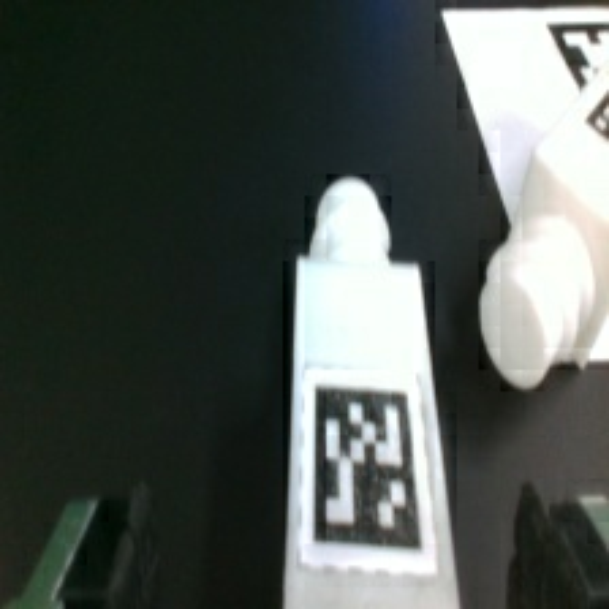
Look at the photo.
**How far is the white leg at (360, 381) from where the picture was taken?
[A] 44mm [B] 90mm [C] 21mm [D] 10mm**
[B] 90mm

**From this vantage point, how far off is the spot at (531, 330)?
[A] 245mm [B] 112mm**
[B] 112mm

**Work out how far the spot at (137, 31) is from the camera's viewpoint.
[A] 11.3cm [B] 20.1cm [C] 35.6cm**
[B] 20.1cm

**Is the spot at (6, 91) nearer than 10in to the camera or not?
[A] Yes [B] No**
[A] Yes

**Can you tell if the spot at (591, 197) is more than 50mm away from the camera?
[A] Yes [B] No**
[A] Yes

